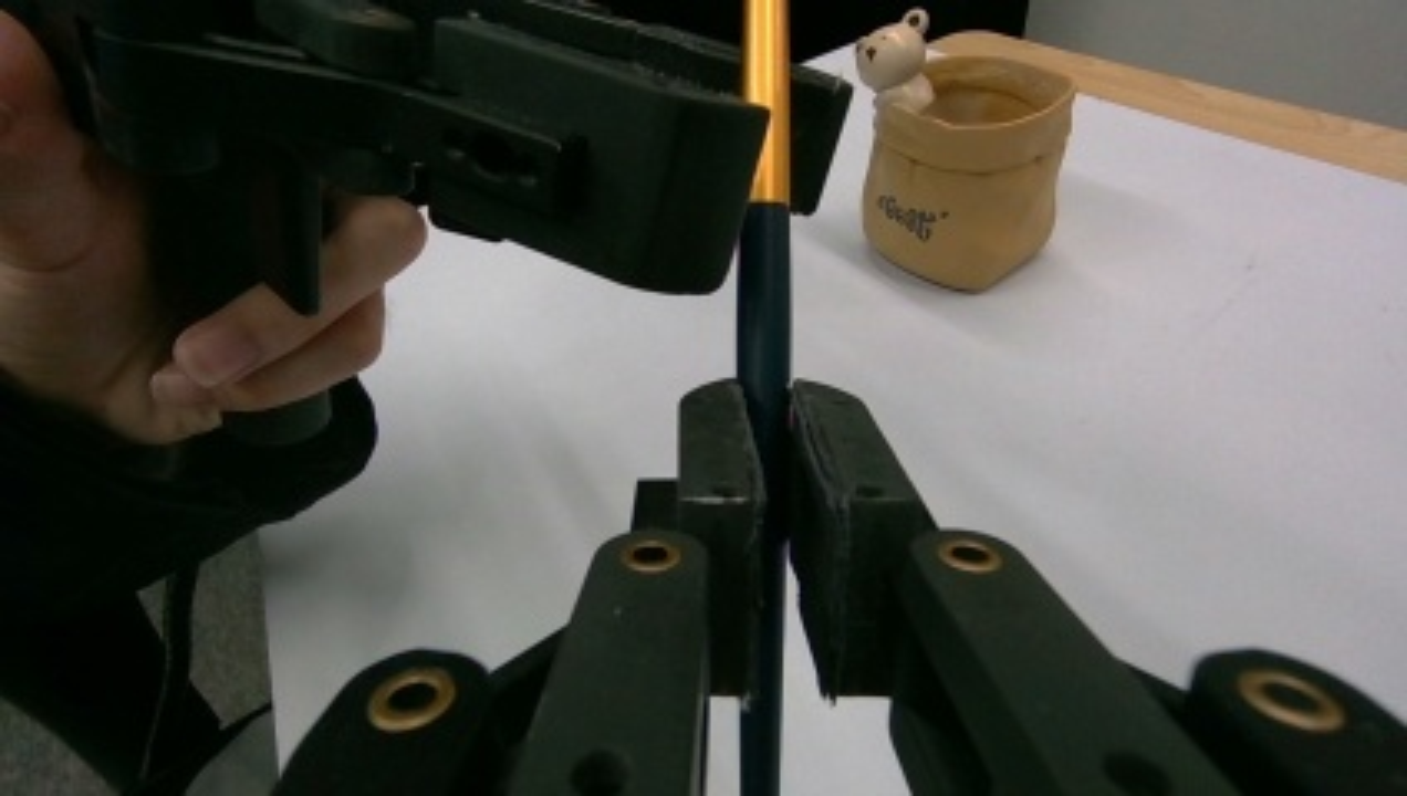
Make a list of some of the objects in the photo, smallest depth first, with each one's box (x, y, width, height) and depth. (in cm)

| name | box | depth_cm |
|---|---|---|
| small bear figurine | [856, 7, 76, 102] | 28.1 |
| beige sack-shaped pot | [863, 56, 212, 236] | 28.3 |

